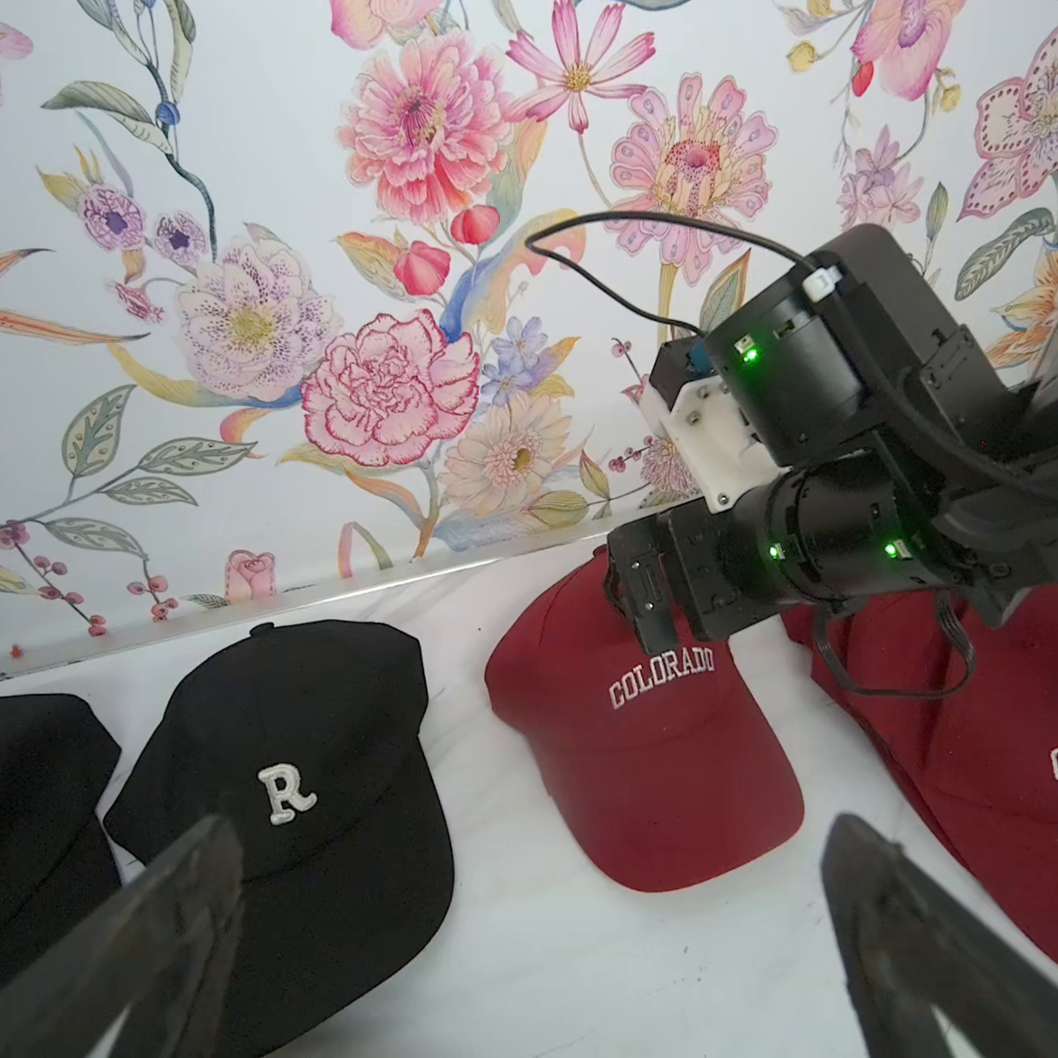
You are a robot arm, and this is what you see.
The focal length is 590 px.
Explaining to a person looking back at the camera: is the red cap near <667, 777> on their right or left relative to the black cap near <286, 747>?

Left

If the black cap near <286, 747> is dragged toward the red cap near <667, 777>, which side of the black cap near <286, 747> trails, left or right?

Left

